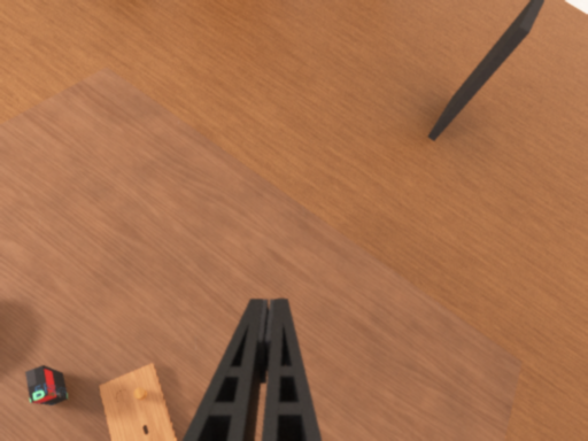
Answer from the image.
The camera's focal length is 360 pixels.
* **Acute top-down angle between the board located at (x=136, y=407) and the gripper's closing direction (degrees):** 64
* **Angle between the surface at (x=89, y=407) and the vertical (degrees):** 90
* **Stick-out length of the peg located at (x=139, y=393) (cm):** 2.8
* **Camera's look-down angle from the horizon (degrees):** 58
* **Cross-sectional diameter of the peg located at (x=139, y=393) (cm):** 1.1
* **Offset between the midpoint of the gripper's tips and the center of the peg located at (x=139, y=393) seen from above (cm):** 7.7
